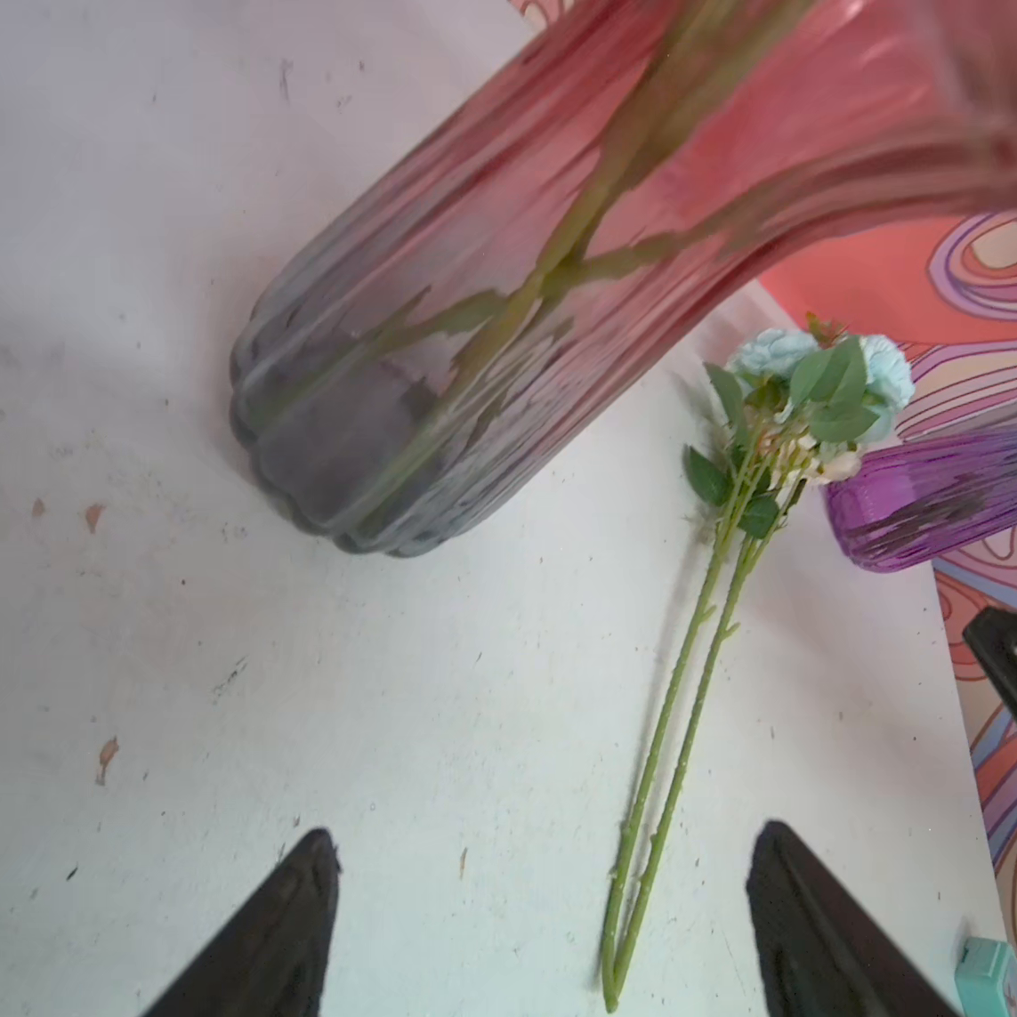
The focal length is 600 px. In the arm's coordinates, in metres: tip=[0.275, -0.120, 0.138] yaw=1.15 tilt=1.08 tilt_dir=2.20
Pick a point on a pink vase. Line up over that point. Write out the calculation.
Pink vase: at (691, 135)
Spot straight below the gripper: (247, 839)
Error right in the image ~ -0.008 m, after correcting for the viewing angle (in raw pixels, the point is right of the landing spot)
Error up in the image ~ 0.103 m
Image right, in the arm's axes = (cos(yaw), sin(yaw)) = (cos(1.15), sin(1.15)) = (0.408, 0.913)
Image up, in the arm's axes = (-sin(yaw), cos(yaw)) = (-0.913, 0.408)
Move = error right * image right + error up * image up = -0.008 * (0.408, 0.913) + 0.103 * (-0.913, 0.408) = (-0.097, 0.035) m
Target = tip + move = (0.275, -0.120) + (-0.097, 0.035) = (0.178, -0.085) m
Distance to move = sqrt((-0.097)**2 + 0.035**2) = 0.103 m
Already lined up (within 0.02 m)? 0.103 >= 0.02, so no
